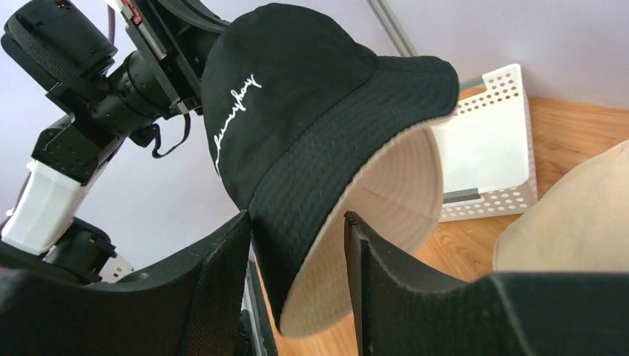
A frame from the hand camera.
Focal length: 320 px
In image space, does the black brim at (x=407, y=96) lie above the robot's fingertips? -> Yes.
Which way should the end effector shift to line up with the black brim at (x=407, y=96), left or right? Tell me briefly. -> To line up with the black brim at (x=407, y=96), the gripper must shift right.
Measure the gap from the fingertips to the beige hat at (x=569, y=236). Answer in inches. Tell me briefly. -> The distance separating the beige hat at (x=569, y=236) from the fingertips is 5.8 inches.
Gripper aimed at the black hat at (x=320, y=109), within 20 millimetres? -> No.
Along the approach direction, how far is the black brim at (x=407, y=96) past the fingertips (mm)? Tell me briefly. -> To be level with the black brim at (x=407, y=96), the gripper must still advance 30 millimetres.
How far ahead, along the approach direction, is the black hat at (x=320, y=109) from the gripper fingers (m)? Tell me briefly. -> The gripper's remaining advance to be level with the black hat at (x=320, y=109) is 0.030 metres.
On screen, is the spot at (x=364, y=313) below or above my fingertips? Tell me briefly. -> The spot at (x=364, y=313) appears below the fingertips in the picture.
